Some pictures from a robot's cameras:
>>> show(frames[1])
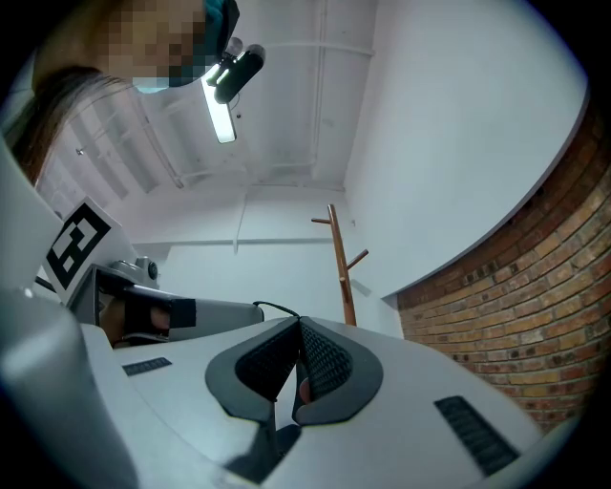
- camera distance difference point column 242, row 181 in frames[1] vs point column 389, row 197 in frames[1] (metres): 1.1
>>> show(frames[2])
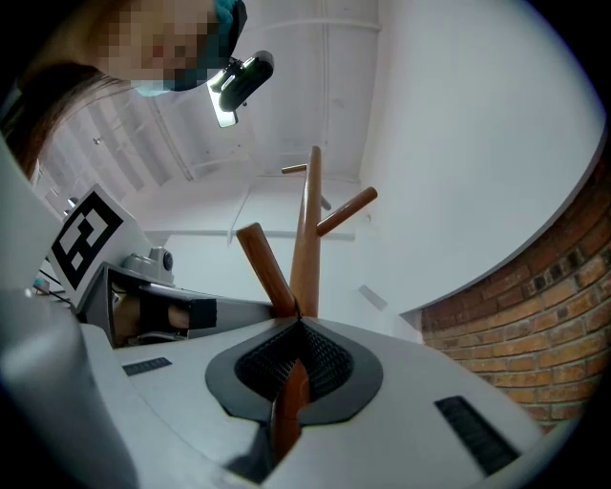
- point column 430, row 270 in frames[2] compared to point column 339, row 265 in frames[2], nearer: point column 430, row 270 in frames[2]
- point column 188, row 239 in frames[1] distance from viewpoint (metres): 1.5
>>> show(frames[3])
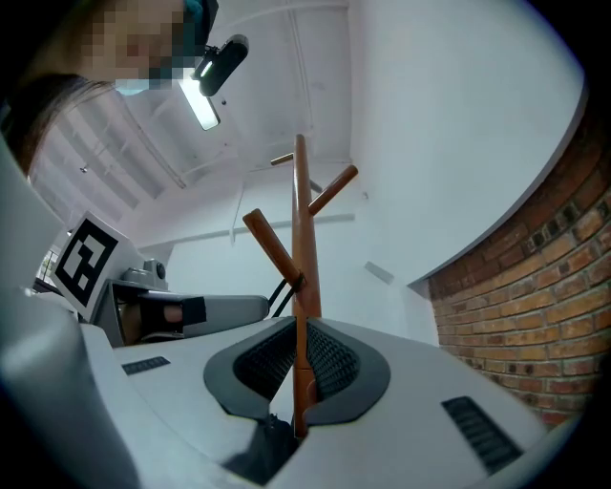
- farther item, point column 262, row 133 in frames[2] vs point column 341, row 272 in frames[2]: point column 262, row 133 in frames[2]
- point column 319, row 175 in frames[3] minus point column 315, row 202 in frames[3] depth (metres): 1.4
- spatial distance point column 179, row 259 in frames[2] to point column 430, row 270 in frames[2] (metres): 2.0
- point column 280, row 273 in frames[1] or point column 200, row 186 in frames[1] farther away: point column 200, row 186 in frames[1]
